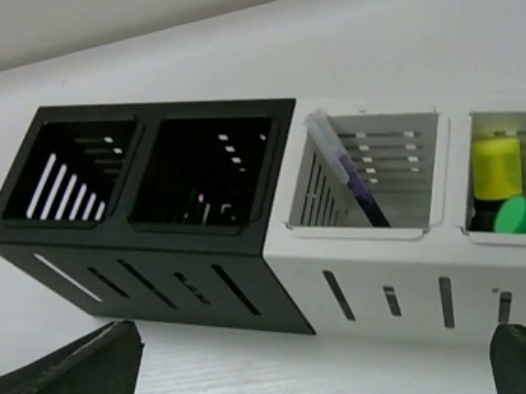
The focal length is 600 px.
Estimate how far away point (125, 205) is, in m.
0.35
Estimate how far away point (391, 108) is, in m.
0.33
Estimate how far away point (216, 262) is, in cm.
33.3
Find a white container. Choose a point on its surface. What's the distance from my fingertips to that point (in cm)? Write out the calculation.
Where the fingertips would meet: at (311, 335), depth ~ 14.9 cm
White container: at (426, 278), depth ~ 30.4 cm
Forward = object depth - fingertip depth = 30.4 - 14.9 = 15.5 cm
Right of the fingertips ~ 5.8 cm
Down from the fingertips ~ -0.8 cm
Distance = sqrt(forward**2 + right**2 + down**2) = sqrt(15.5**2 + 5.8**2 + (-0.8)**2) = 16.6 cm
